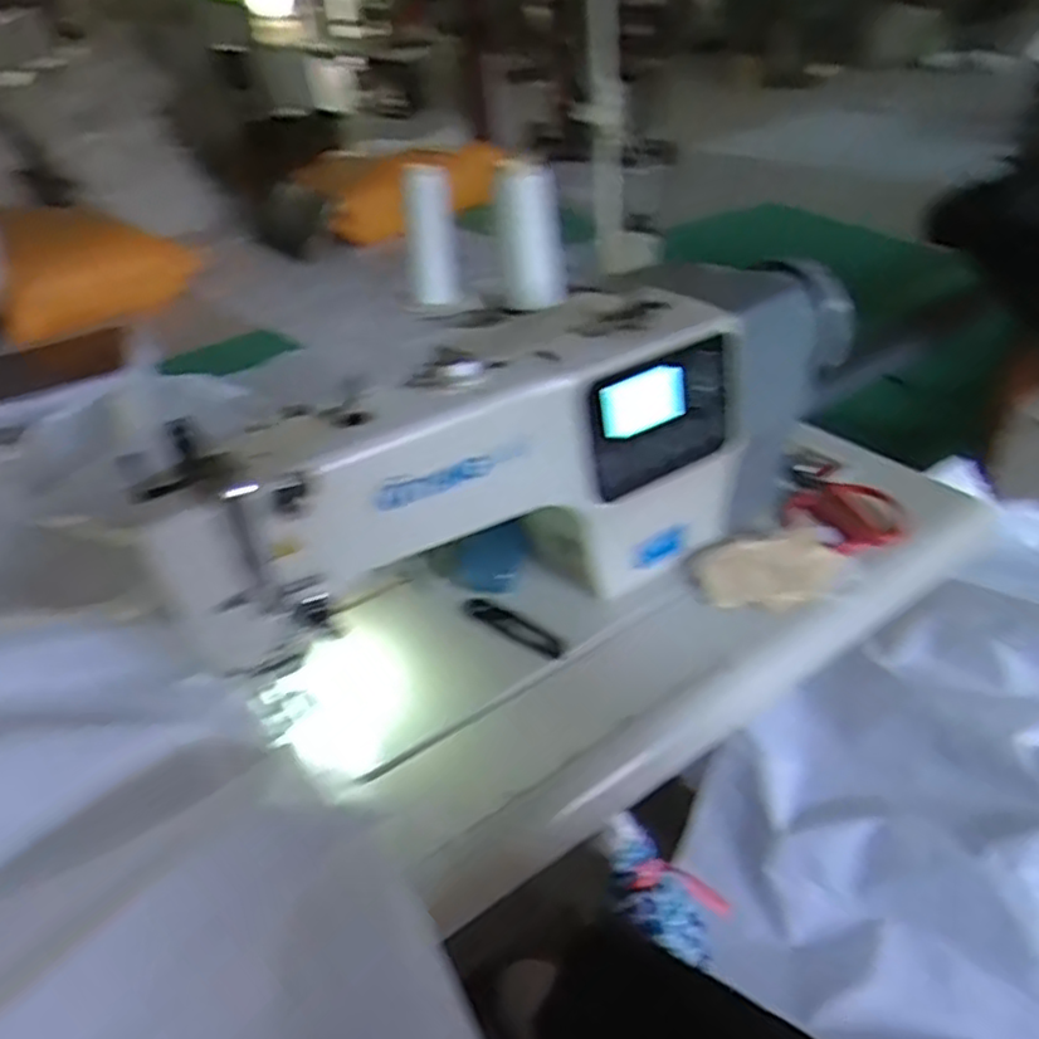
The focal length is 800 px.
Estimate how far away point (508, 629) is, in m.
0.683
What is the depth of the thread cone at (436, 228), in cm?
105.0
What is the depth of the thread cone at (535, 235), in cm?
100.2
